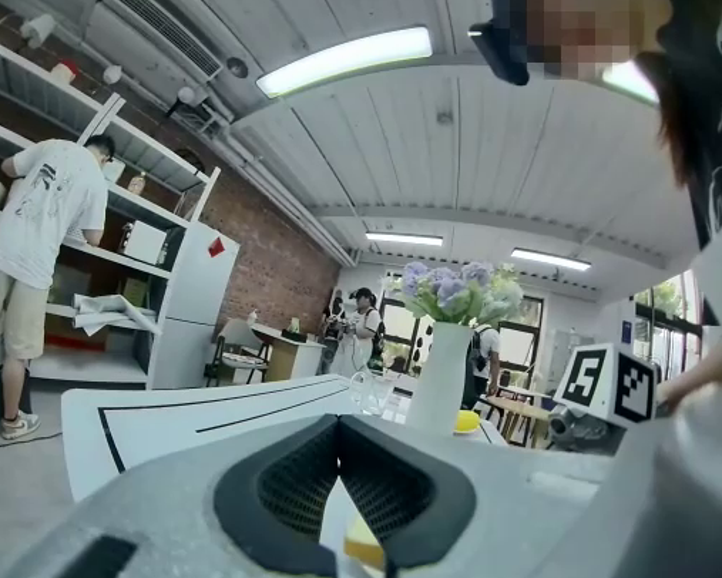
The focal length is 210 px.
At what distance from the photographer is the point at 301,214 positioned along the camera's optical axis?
3.188 meters

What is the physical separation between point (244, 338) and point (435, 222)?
283.4cm

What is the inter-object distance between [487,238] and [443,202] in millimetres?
1113

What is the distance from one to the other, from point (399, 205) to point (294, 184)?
5.338 feet

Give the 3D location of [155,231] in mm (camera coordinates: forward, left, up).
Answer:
(1142, 1459, 460)

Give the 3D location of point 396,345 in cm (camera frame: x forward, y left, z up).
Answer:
(473.4, -82.0, -126.5)

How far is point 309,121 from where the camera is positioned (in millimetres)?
1941

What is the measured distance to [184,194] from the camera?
5.519 feet

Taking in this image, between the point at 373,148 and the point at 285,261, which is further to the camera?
the point at 285,261

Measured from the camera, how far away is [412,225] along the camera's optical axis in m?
3.565

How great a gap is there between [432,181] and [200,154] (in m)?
2.691

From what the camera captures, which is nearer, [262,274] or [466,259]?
[262,274]

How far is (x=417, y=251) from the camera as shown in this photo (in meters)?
4.438

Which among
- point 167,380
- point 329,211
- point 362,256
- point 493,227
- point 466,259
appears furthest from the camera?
point 362,256

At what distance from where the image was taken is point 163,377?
128.7 centimetres

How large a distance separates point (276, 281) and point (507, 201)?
3.467 meters

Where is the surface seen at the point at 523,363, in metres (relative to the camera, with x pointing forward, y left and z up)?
(3.903, -3.516, -1.513)

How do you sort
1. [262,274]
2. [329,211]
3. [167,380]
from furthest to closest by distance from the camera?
1. [329,211]
2. [262,274]
3. [167,380]

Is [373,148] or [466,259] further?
[466,259]

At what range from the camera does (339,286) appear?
5058mm

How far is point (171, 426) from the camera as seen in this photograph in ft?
0.555

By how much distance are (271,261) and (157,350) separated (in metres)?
2.178

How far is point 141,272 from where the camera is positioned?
4.503ft
